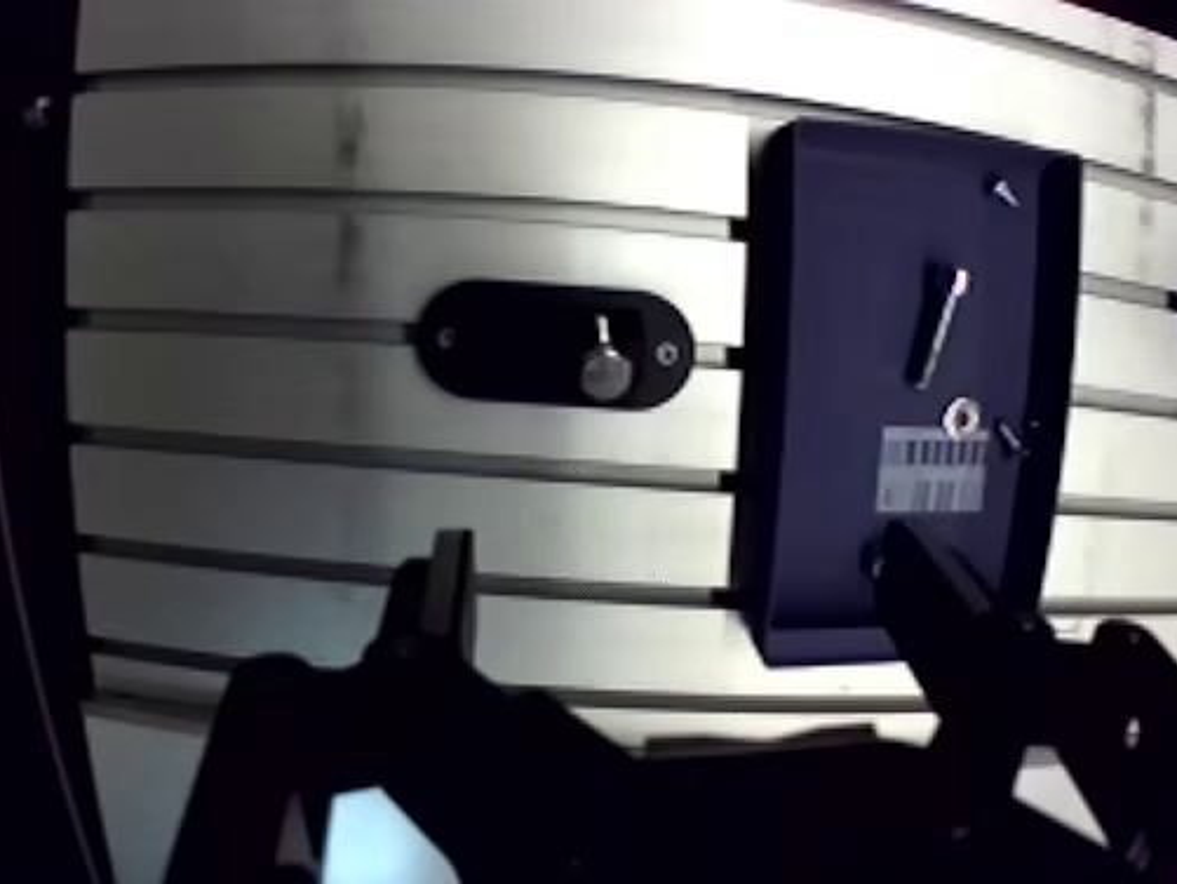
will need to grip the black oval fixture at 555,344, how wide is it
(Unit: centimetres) 4.4 centimetres
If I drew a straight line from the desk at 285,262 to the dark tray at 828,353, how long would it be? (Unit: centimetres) 21.3 centimetres
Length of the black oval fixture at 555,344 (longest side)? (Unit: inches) 4.2 inches
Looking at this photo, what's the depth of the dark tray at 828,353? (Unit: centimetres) 33.5 centimetres
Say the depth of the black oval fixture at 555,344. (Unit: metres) 0.332 metres
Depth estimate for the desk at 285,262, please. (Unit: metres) 0.336 metres
